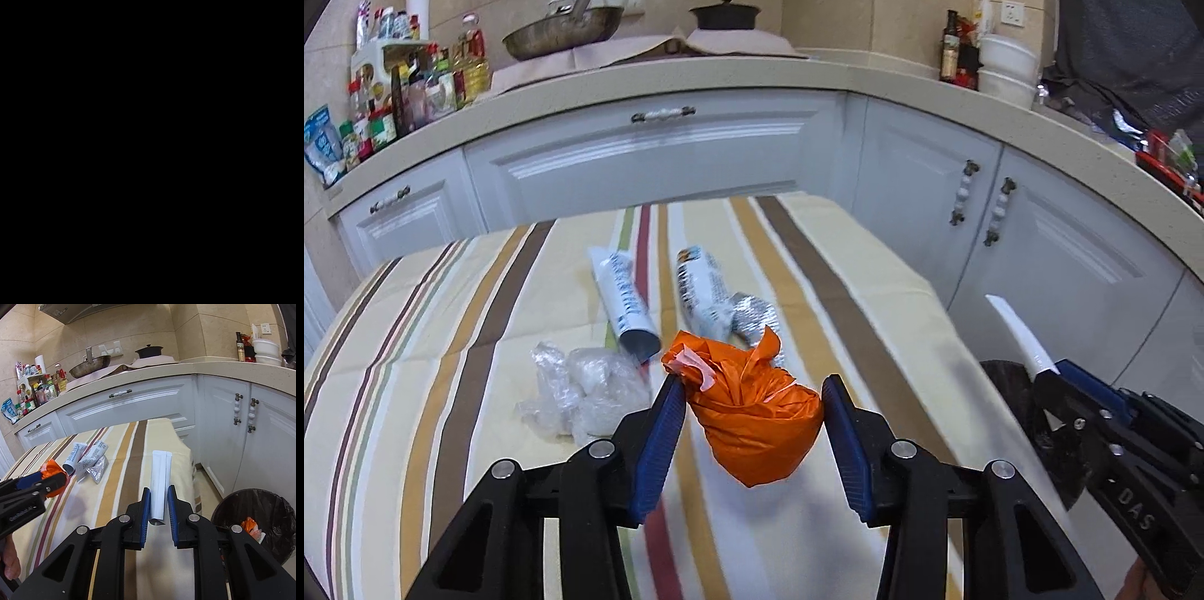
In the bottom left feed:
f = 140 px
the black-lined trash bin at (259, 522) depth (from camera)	0.282 meters
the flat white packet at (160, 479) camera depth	0.133 meters
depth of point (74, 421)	0.698 meters
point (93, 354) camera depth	0.885 meters
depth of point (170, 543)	0.128 meters
